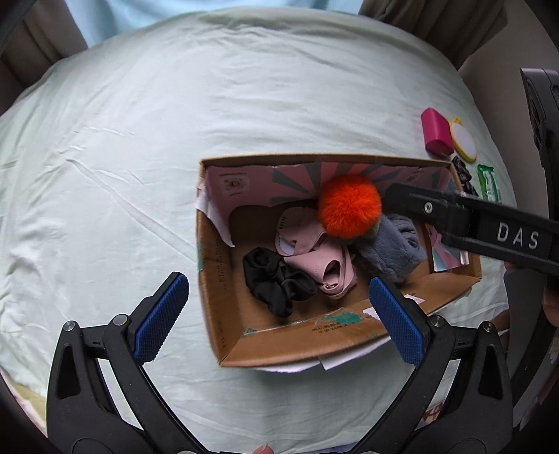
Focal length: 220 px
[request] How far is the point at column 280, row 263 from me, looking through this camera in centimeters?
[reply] 22.9 cm.
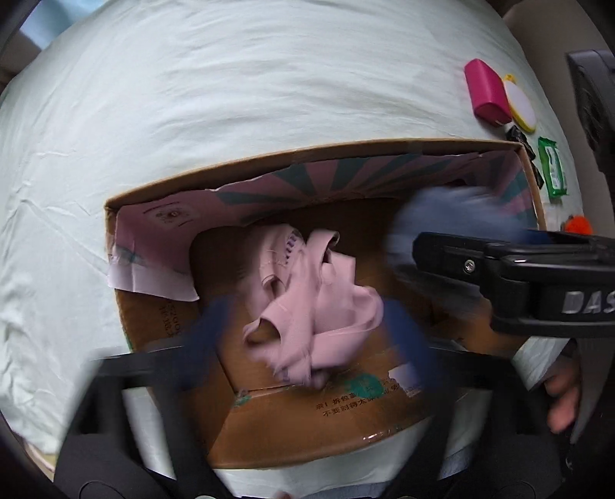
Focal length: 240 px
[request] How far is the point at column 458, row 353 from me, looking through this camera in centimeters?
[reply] 6.5 cm.
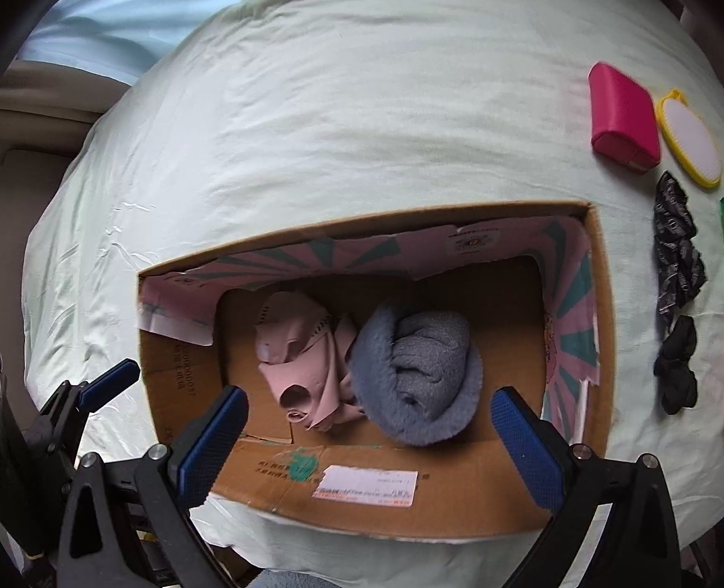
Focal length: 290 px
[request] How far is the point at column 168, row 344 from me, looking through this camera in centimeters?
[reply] 21.0 cm.
